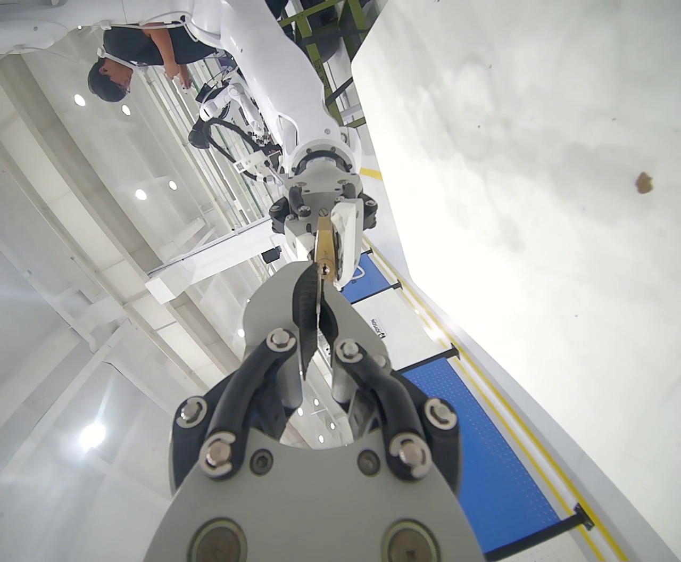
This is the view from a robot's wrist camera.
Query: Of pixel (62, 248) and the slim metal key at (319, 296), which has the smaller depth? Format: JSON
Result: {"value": "slim metal key at (319, 296)"}
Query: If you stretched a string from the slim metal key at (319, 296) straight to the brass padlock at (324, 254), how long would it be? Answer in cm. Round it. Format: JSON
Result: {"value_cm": 4}
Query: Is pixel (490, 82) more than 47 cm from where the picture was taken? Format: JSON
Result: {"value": false}
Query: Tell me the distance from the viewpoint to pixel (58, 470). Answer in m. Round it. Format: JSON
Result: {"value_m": 2.09}
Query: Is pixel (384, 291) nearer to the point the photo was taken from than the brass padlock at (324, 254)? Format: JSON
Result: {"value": false}
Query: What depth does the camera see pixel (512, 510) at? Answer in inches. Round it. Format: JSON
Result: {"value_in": 56}
